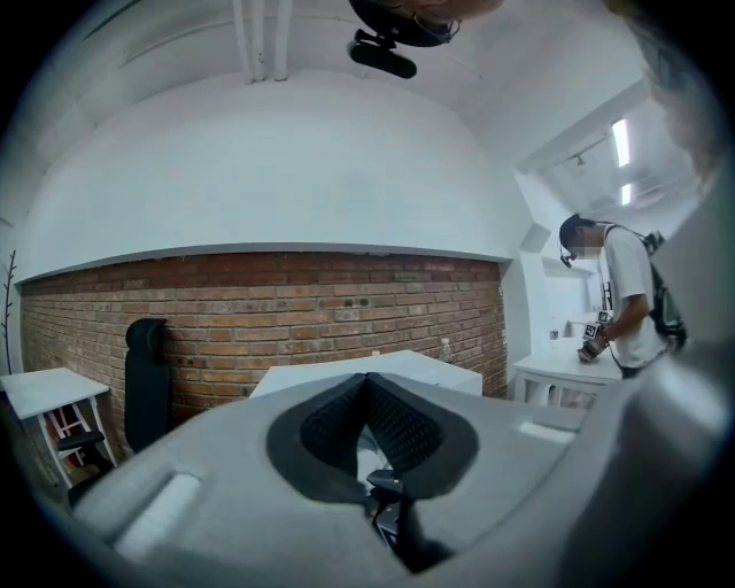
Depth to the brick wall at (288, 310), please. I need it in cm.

67.9

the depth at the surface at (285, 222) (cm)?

59.7

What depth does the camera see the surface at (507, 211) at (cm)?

102.7

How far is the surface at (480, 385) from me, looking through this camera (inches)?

11.3

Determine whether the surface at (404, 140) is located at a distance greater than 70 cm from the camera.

Yes

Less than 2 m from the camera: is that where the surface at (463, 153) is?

Yes

